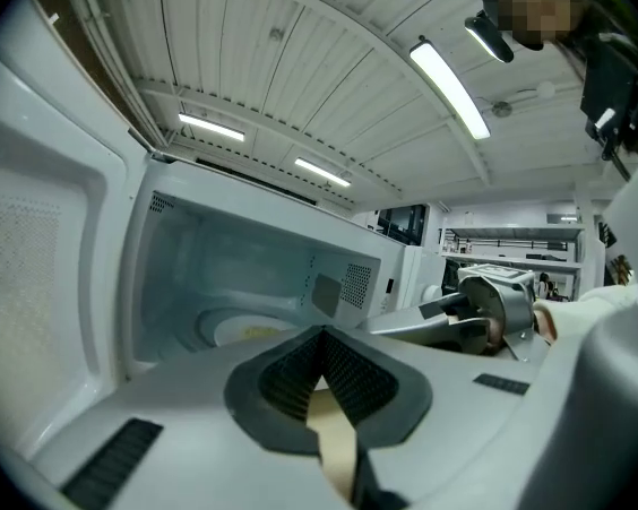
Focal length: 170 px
Prompt: Report the depth value at the point at (224, 182). Report lengths in m.
Response: around 0.14 m

Prompt: distance camera the point at (465, 170)
Report lengths in m.
Response: around 2.19 m

Prompt: checking depth order, the point at (276, 140) or the point at (290, 107) nearer the camera?
Response: the point at (290, 107)

Prompt: Guess how far the point at (184, 132) is from the lens. Report lengths in m.
Response: around 2.60 m

Prompt: Guess how far the point at (169, 257) is from the lens. Report lengths in m.
Response: around 0.24 m

